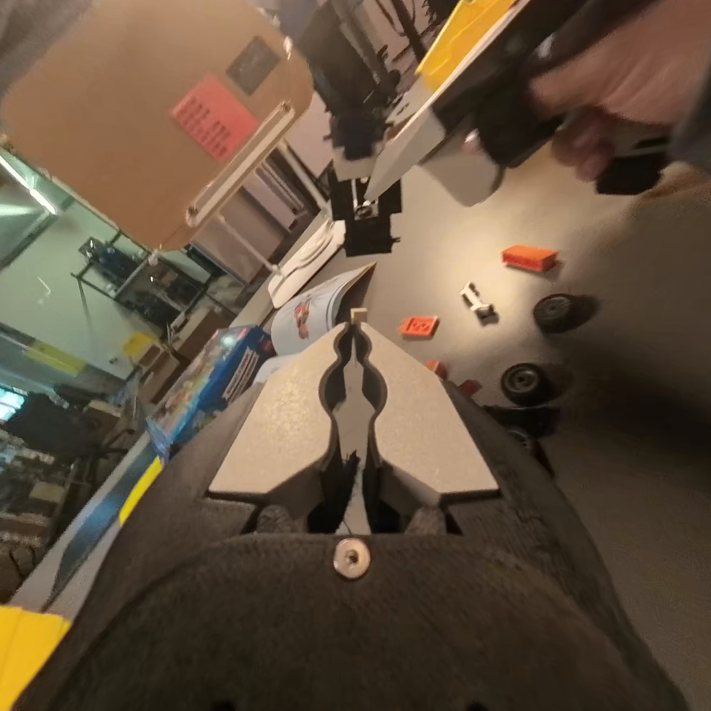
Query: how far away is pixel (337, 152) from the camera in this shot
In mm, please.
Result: 181mm
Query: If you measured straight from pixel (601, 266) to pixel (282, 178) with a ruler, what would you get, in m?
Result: 2.746m
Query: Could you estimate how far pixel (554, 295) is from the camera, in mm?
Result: 162mm
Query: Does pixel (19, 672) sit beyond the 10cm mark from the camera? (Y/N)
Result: Y
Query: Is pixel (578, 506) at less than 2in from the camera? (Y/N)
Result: N
